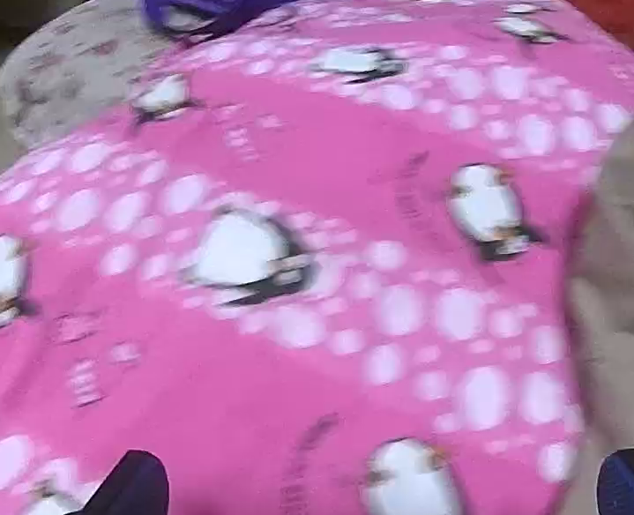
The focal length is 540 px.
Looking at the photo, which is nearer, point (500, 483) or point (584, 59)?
point (500, 483)

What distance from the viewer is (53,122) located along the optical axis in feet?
1.447

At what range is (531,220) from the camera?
0.758 ft

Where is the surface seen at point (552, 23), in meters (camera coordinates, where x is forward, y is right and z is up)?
(0.301, 0.145, 0.153)

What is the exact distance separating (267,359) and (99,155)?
140 millimetres

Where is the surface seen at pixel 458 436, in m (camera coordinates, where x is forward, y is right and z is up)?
(0.172, 0.047, -0.060)

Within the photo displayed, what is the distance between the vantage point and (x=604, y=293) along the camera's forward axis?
19.1 centimetres

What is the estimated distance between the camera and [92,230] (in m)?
0.219

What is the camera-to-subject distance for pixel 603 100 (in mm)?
251

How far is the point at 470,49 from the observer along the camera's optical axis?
0.279 metres

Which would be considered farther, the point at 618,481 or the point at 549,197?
the point at 549,197

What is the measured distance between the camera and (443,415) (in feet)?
0.578

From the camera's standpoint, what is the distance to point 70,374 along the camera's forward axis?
0.175m

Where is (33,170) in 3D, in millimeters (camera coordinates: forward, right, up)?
(243, -142, 45)

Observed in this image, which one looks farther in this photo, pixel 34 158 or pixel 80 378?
pixel 34 158

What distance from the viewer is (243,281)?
205 mm

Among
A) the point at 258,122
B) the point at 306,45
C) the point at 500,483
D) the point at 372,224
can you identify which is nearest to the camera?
the point at 500,483

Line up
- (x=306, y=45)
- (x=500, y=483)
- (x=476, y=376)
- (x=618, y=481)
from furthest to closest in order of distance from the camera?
(x=306, y=45) > (x=476, y=376) > (x=500, y=483) > (x=618, y=481)

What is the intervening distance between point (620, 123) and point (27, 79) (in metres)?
0.517

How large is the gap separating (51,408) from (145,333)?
0.145ft

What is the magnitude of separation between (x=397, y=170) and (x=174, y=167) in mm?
103

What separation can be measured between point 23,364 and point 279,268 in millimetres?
105

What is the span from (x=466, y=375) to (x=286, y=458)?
0.071 metres
